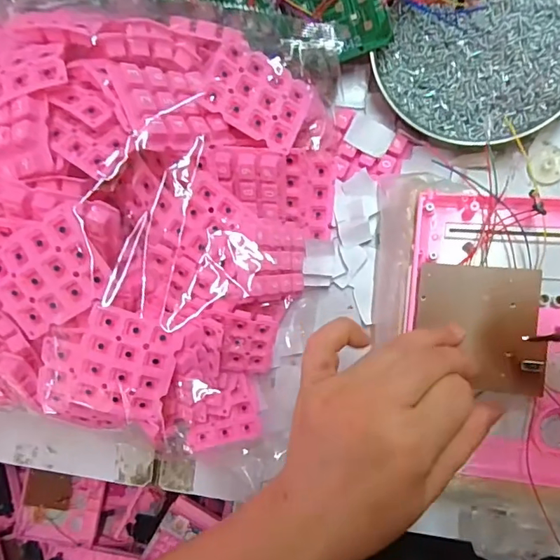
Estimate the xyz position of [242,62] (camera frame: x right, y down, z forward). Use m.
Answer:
(-0.021, -0.124, 0.292)

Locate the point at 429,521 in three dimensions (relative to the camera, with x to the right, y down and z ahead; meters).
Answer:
(0.099, 0.159, 0.291)

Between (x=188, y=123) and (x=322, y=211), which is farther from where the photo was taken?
(x=322, y=211)

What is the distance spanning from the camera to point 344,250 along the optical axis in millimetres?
324

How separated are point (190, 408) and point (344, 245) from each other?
0.483 ft

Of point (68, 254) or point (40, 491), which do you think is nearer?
point (68, 254)

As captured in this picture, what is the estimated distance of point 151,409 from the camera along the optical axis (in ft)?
0.90

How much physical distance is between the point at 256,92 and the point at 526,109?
16.6cm

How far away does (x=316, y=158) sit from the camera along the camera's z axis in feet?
1.07

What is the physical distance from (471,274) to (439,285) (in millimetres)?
19

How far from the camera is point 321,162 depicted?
1.069 feet

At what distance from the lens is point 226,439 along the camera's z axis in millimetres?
309

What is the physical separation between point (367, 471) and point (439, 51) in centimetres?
26.9

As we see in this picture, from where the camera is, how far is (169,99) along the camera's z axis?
0.28 m

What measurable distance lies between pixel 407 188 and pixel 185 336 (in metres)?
0.16

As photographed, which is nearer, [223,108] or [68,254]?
[68,254]

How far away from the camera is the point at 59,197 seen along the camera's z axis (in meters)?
0.27

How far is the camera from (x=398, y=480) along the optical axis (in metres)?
0.20

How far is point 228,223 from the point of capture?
0.29 metres

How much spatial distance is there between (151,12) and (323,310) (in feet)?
0.69

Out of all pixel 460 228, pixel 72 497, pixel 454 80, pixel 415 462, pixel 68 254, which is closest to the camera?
pixel 415 462

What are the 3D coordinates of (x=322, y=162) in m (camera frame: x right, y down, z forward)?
(0.029, -0.077, 0.325)

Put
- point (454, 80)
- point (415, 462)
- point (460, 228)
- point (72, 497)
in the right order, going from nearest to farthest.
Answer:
point (415, 462), point (460, 228), point (454, 80), point (72, 497)
